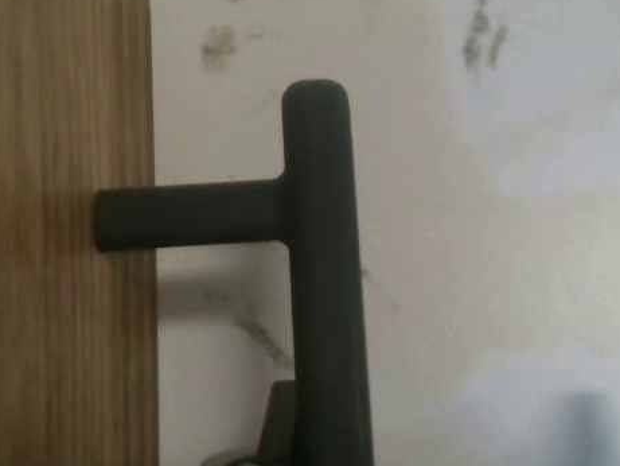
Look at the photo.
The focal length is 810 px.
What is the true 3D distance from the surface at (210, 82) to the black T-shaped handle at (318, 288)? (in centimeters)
12.6
